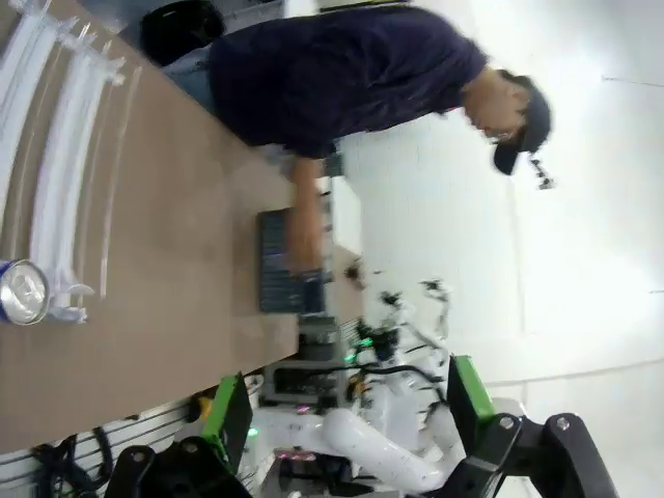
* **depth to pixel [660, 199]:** 3.7 meters
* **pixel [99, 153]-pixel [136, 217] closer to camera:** pixel [99, 153]
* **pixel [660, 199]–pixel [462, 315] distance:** 3.3 meters
